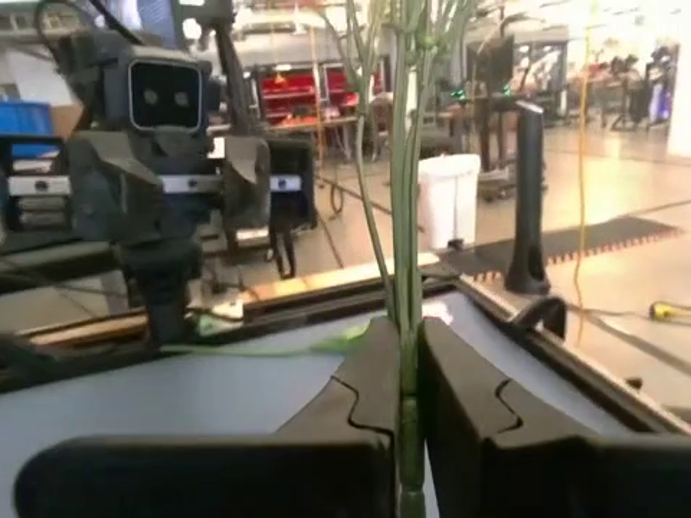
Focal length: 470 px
I'm trying to tell which is farther from the camera, pixel (562, 150) or pixel (274, 26).
pixel (562, 150)
camera to pixel (683, 331) distance pls
2.05 m
how about pixel (552, 25), is it farther than 7.6 m from the camera
no
Which is at a greater distance from the camera, pixel (631, 33) or pixel (603, 229)?
pixel (631, 33)
